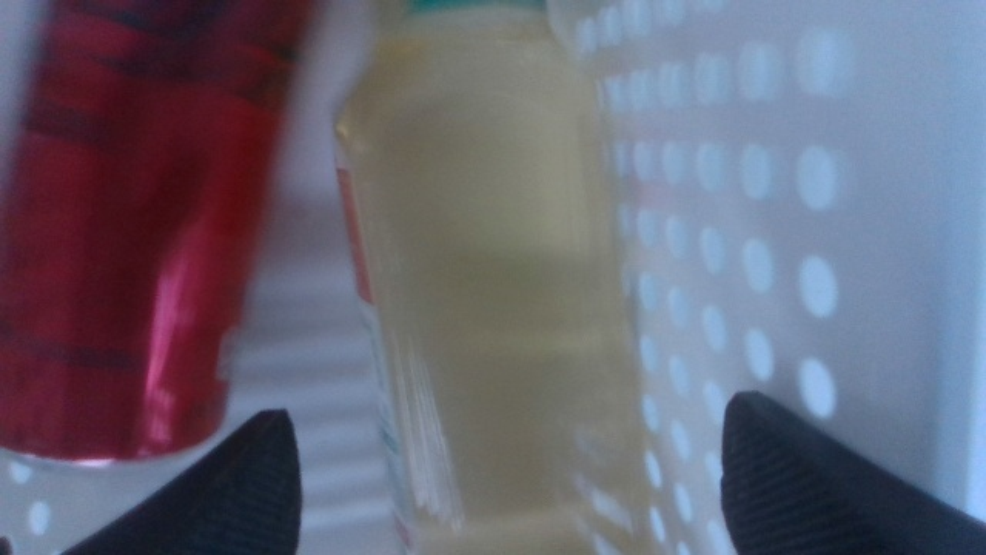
(1) Along the approach direction, how far is the yellow-drink bottle near 493,262 past the fingertips in centimeters?
Solution: About 8.2 centimetres.
(2) what in-plane offset gets the end effector aligned with the yellow-drink bottle near 493,262 in the wrist cam view
Give it in centimeters.
Solution: 0.4 centimetres left, 0.6 centimetres up.
